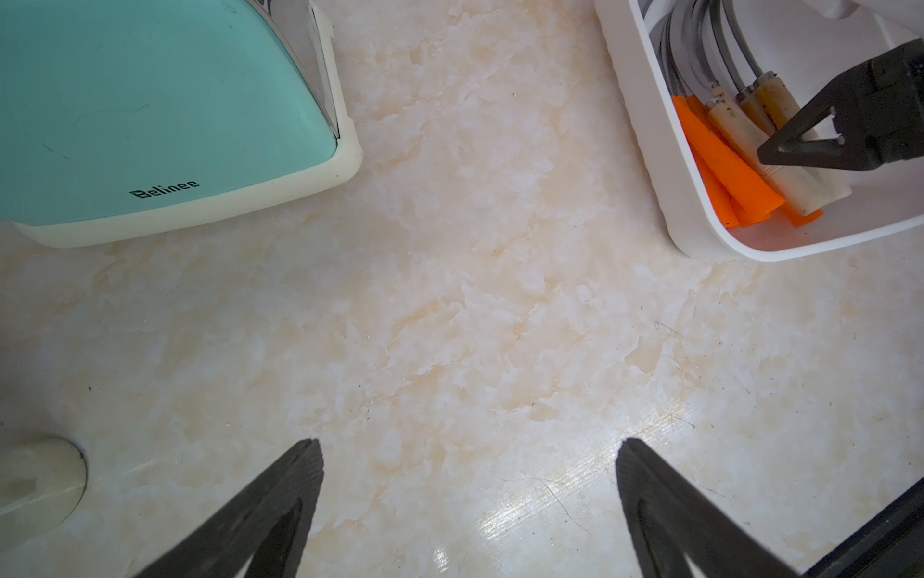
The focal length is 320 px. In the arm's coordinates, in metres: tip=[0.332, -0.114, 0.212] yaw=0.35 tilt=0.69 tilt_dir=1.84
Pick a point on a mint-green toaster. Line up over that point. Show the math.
Mint-green toaster: at (174, 119)
Where the gripper would land: (452, 387)
Offset right in the image ≈ -0.169 m
Offset up in the image ≈ 0.156 m
Image right, in the arm's axes = (cos(yaw), sin(yaw)) = (cos(0.35), sin(0.35)) = (0.939, 0.343)
Image up, in the arm's axes = (-sin(yaw), cos(yaw)) = (-0.343, 0.939)
Move = offset right × image right + offset up × image up = -0.169 × (0.939, 0.343) + 0.156 × (-0.343, 0.939) = (-0.212, 0.089) m
Goal = tip + move = (0.332, -0.114) + (-0.212, 0.089) = (0.120, -0.025) m
Distance to move = √((-0.212)² + 0.089²) = 0.230 m
Lined up before moving (within 0.02 m)? 0.230 ≥ 0.02, so no
